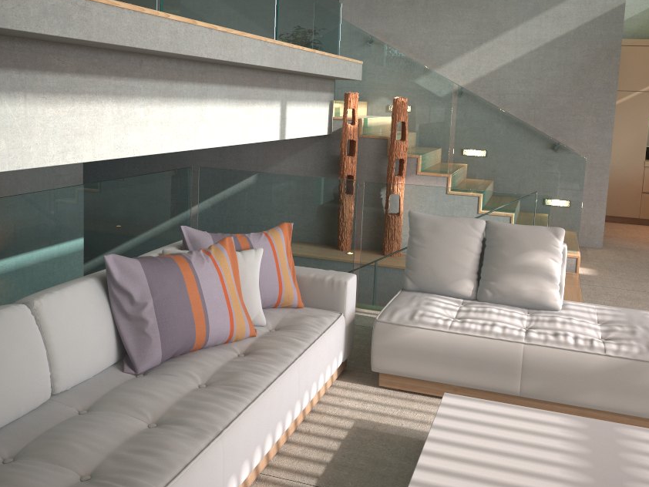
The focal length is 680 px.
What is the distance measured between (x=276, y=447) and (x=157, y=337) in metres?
0.71

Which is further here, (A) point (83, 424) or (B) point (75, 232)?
(B) point (75, 232)

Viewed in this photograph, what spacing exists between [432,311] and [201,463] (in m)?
1.92

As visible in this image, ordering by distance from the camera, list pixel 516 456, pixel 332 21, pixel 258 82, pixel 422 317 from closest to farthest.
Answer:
pixel 516 456 → pixel 422 317 → pixel 258 82 → pixel 332 21

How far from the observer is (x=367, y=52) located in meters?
6.97

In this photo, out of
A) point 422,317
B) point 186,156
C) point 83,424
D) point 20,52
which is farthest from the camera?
point 186,156

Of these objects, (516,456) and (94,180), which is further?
(94,180)

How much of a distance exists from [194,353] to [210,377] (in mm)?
241

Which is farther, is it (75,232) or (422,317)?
(75,232)

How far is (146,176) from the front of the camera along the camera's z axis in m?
4.84

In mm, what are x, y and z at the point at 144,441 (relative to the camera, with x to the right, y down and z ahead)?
(-600, 655, 2341)

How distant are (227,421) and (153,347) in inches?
23.8

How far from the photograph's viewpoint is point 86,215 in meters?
4.27

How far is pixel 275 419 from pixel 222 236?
112cm

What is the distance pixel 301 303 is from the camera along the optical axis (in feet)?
12.6

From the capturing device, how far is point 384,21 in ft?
26.7

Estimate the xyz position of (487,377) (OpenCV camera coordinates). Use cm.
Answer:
(84, 68, 359)

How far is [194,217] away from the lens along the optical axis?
7876 millimetres

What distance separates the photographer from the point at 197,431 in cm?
245

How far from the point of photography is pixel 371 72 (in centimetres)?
699

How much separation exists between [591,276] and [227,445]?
5013mm

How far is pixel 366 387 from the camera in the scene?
3.84 meters

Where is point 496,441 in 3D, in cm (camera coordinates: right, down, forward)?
(68, 78, 279)
